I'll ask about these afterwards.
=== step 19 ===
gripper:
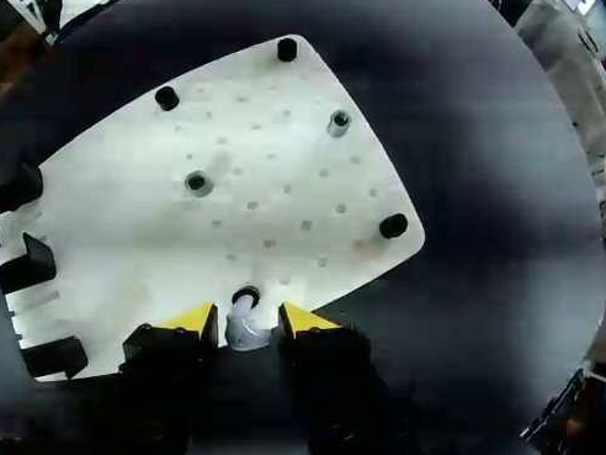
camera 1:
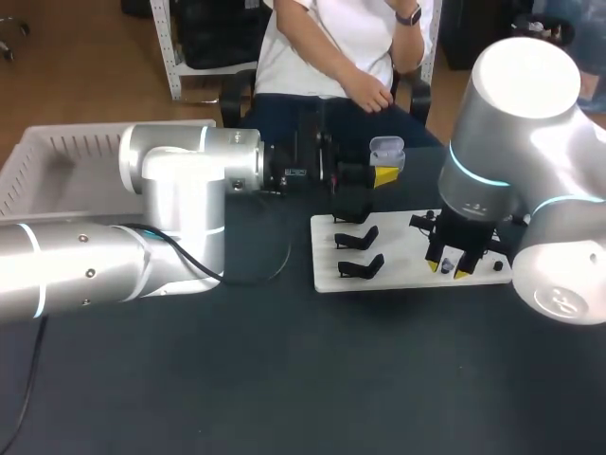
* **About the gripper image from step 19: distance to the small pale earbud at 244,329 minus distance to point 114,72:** -1.8 inches.
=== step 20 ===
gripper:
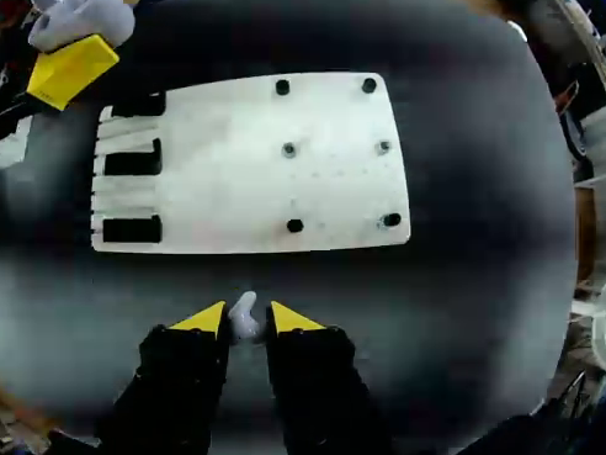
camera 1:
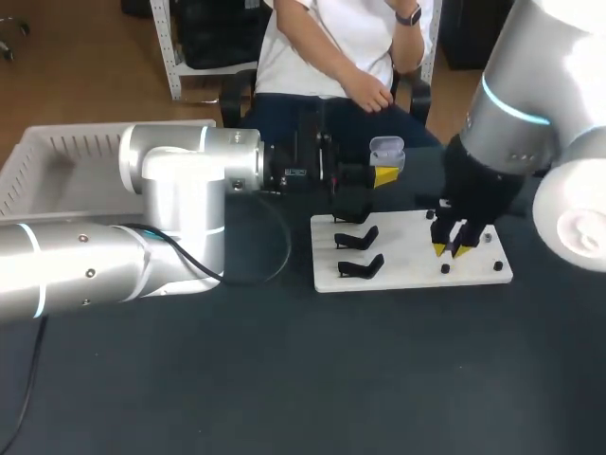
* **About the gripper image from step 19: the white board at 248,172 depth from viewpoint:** 5.1 inches.
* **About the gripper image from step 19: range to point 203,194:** 4.8 inches.
